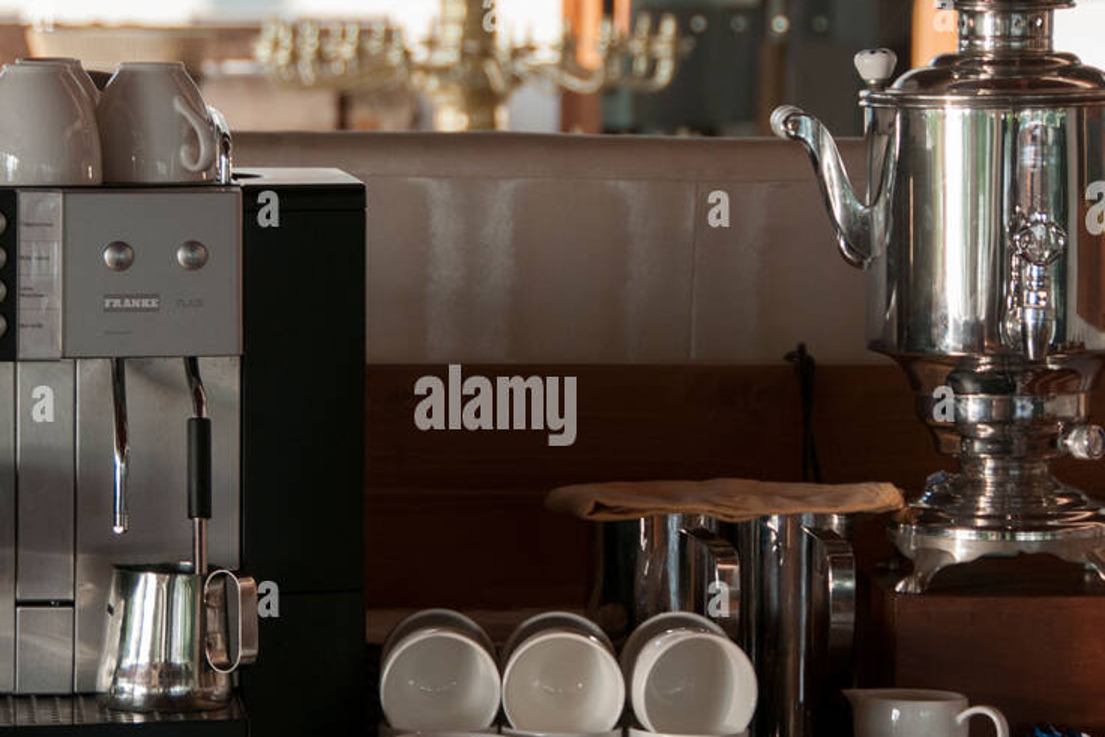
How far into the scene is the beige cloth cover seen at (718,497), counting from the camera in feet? 8.4
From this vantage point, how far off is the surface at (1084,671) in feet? 8.3
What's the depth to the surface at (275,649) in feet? 8.0
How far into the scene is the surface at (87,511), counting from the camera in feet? 7.9
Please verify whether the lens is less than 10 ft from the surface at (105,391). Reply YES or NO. YES
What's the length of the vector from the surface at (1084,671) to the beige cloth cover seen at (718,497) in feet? 1.0
